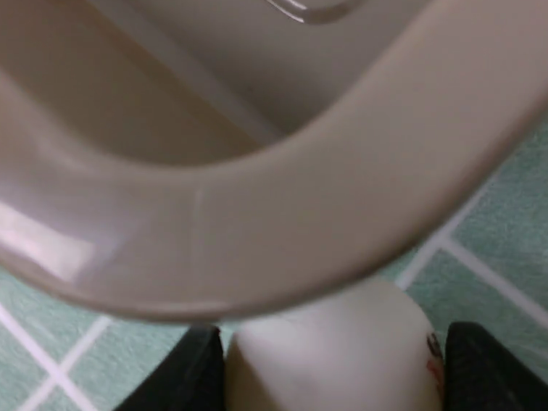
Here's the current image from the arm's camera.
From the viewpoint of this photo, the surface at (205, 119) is 16 centimetres away.
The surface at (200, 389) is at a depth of 10 centimetres.
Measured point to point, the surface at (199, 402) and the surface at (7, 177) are 5 centimetres apart.
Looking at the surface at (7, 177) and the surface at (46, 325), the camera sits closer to the surface at (7, 177).
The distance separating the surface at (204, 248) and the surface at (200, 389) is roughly 5 centimetres.
